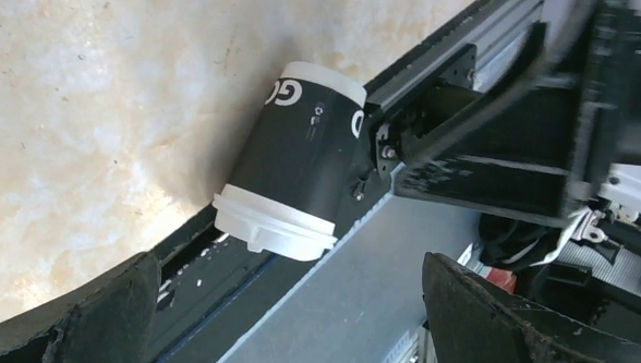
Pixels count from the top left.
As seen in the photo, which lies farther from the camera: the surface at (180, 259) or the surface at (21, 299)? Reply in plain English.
I think the surface at (180, 259).
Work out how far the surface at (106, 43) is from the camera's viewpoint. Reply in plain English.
Around 237 millimeters.
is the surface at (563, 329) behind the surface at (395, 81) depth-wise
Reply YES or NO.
NO.
